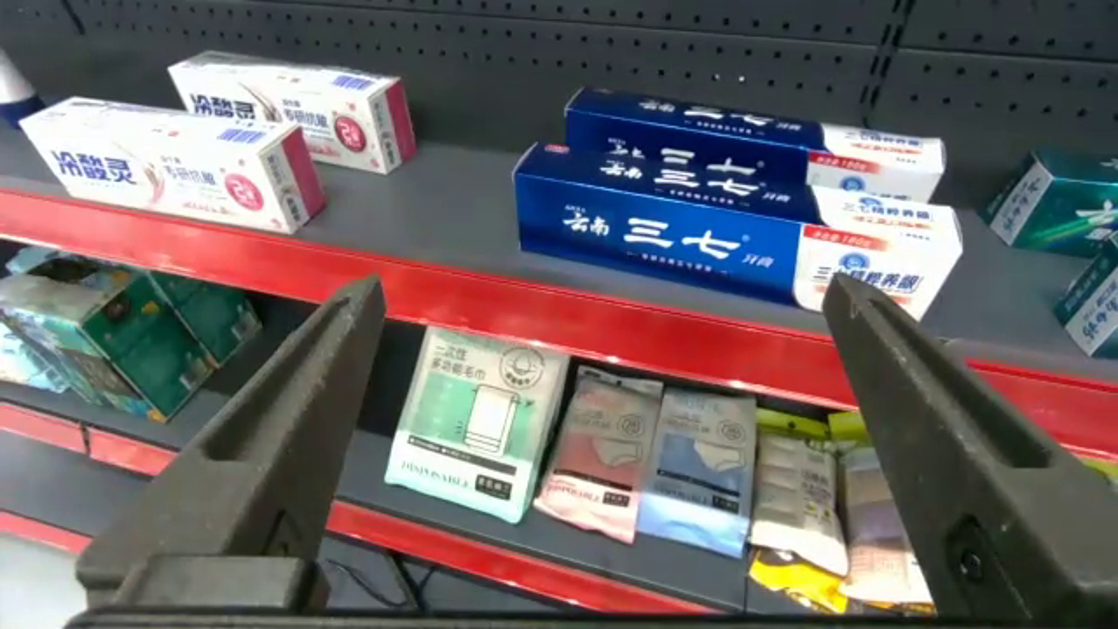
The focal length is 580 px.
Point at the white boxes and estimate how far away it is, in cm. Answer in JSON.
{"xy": [175, 161], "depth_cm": 36.6}
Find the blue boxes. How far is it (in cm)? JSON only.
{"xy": [734, 228], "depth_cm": 30.2}
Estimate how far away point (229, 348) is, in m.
0.854
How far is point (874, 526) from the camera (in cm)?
65.0
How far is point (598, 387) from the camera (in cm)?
77.8
